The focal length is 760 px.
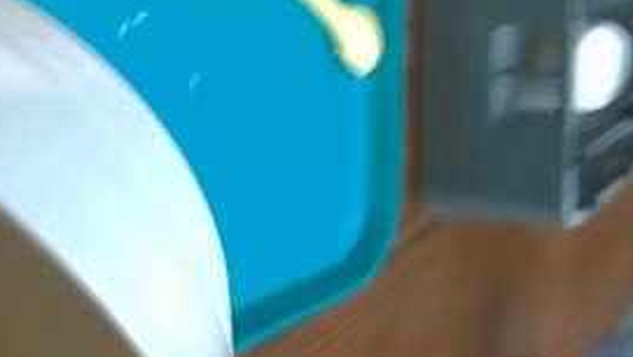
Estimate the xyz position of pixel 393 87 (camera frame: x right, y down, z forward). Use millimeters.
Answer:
(46, -57, 475)

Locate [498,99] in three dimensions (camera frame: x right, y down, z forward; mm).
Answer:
(116, -52, 505)

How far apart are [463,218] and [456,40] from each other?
0.534 feet

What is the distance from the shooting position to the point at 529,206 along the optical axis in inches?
20.40

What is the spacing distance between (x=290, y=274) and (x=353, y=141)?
9.2cm

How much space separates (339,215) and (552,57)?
16.4 centimetres

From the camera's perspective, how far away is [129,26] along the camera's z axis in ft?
1.009

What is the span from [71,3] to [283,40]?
0.447 feet

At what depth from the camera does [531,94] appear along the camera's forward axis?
0.495 meters

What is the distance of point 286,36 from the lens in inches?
15.57

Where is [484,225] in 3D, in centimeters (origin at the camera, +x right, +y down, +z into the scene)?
(13.7, 3.8, 65.2)

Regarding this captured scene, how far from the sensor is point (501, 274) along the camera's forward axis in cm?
69.5

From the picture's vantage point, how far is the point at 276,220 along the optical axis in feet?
1.353

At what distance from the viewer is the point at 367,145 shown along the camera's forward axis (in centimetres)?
48.0

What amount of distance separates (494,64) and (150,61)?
26.0cm

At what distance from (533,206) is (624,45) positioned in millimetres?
119

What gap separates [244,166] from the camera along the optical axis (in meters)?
0.383

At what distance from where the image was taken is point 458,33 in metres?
0.508
